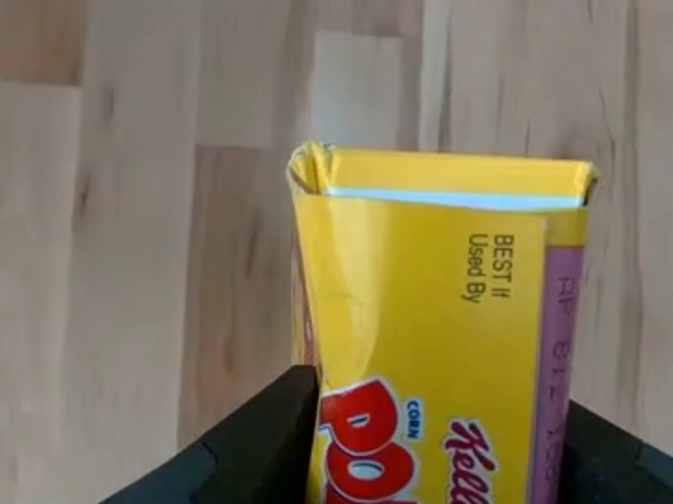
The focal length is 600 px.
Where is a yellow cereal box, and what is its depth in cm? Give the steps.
Location: (444, 236)
Endpoints: (323, 381), (568, 381)
Span in pixels = 568 - 323 = 245 px
Actual span ≈ 2.7 cm
Distance = focal length * actual span / span in pixels = 600 * 2.7 / 245 = 6.6 cm
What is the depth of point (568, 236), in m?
0.065
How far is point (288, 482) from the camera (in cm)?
7.7
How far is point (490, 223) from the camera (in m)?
0.063
